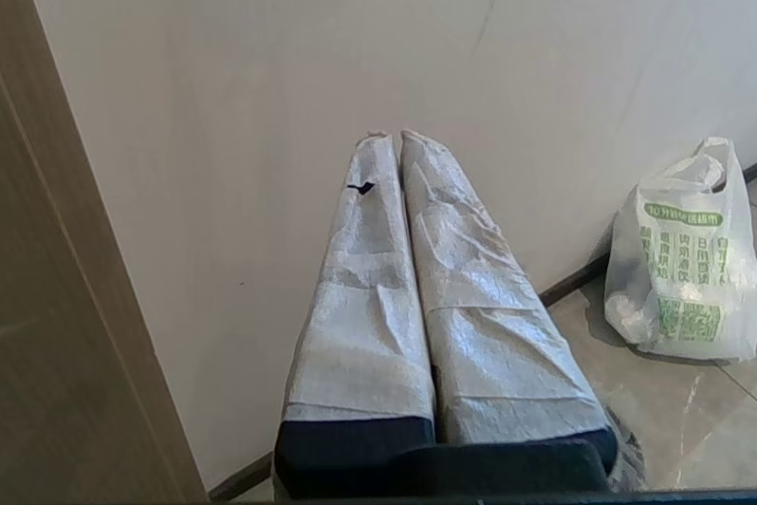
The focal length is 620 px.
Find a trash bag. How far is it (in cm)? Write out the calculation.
Position in the image: (686, 261)
Opposite edges: (672, 165), (690, 359)
Span in pixels = √((690 − 672)² + (359 − 165)²) = 195 px
Actual span ≈ 31.6 cm
Distance = focal length × actual span ÷ span in pixels = 620 × 31.6 ÷ 195 = 100.5 cm
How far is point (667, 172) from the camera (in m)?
1.03
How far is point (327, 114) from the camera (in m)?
0.51
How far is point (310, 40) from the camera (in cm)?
45.0
